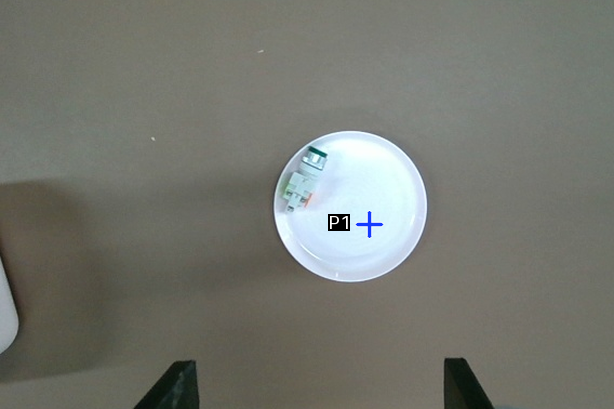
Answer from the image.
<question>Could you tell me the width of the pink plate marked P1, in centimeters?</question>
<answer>About 18.7 centimetres across.</answer>
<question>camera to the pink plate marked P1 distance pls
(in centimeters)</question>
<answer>Looks like 52.7 centimetres.</answer>
